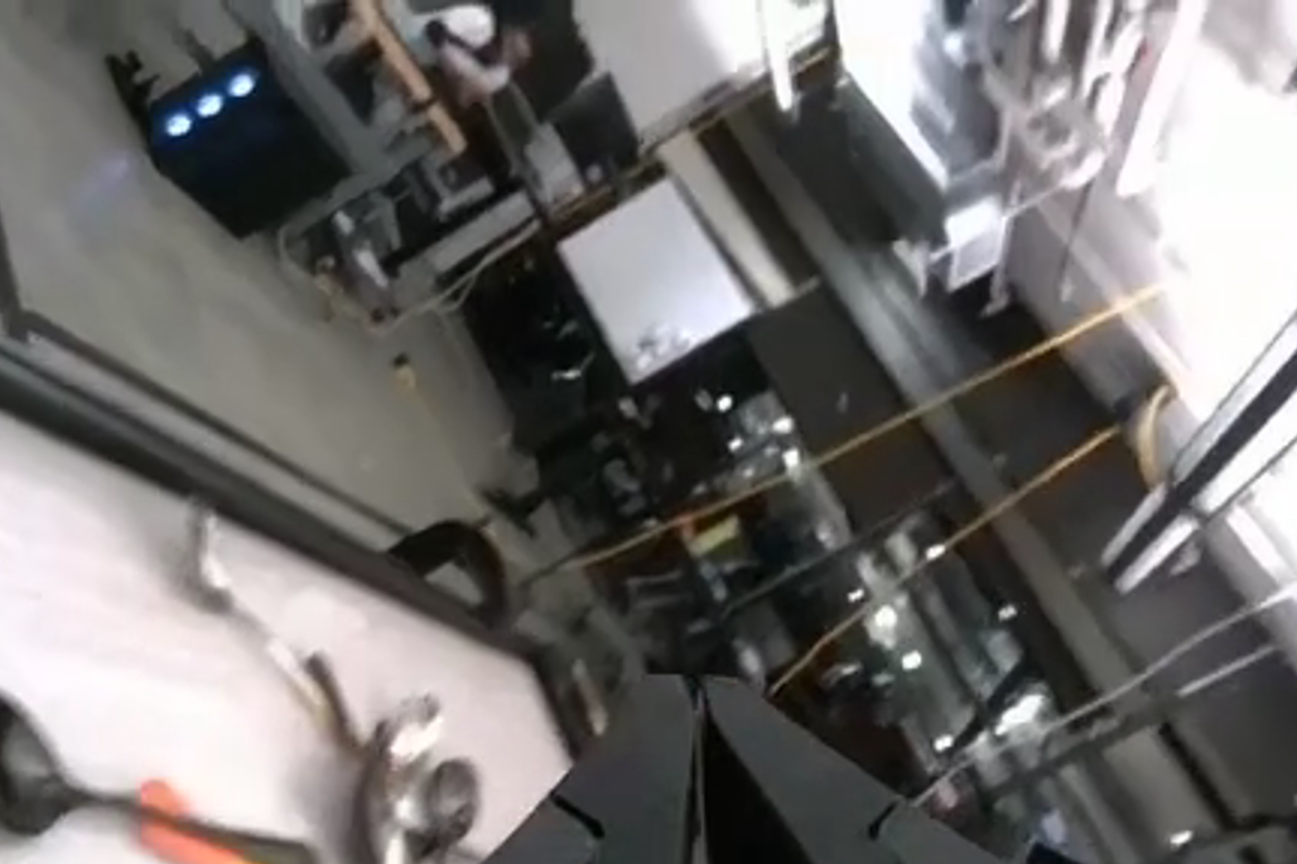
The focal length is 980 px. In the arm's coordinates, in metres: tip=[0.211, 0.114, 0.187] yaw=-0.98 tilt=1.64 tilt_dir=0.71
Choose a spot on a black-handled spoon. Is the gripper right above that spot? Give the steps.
Black-handled spoon: pixel (13, 778)
Where the gripper would land: below the picture
Error right in the picture: about -0.019 m
Error up in the picture: about 0.132 m
Picture right, in the arm's axes = (cos(yaw), sin(yaw)) = (cos(-0.98), sin(-0.98)) = (0.557, -0.830)
Picture up, in the arm's axes = (-sin(yaw), cos(yaw)) = (0.830, 0.557)
Move = error right * picture right + error up * picture up = -0.019 * (0.557, -0.830) + 0.132 * (0.830, 0.557) = (0.099, 0.089) m
Target = tip + move = (0.211, 0.114) + (0.099, 0.089) = (0.310, 0.203) m
Distance to move = sqrt(0.099^2 + 0.089^2) = 0.133 m
Lined up (within 0.02 m)? 0.133 >= 0.02, so no
